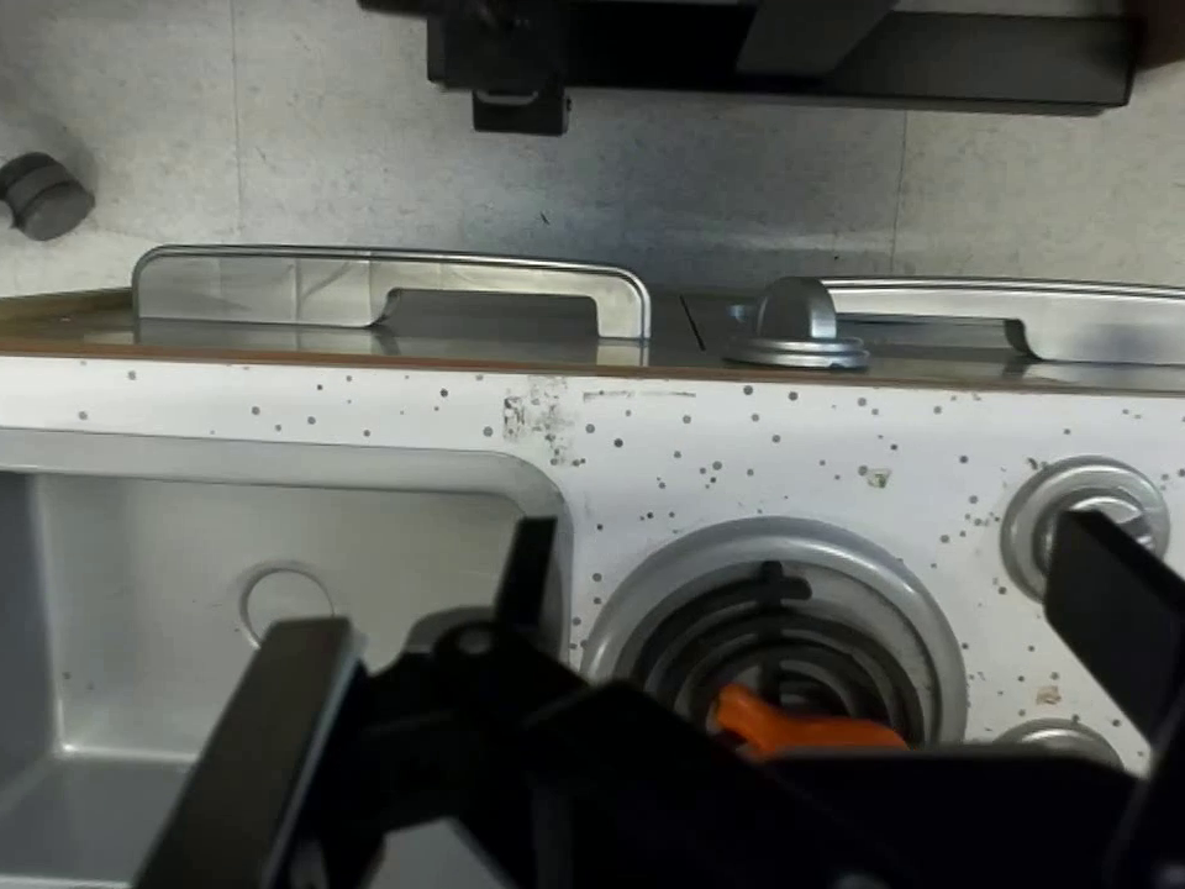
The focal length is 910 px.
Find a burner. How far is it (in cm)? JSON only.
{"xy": [747, 637], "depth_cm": 28.1}
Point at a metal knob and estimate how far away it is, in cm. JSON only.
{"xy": [1086, 483], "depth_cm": 28.0}
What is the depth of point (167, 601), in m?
0.39
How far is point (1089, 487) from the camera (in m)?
0.28
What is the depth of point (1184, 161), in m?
0.79
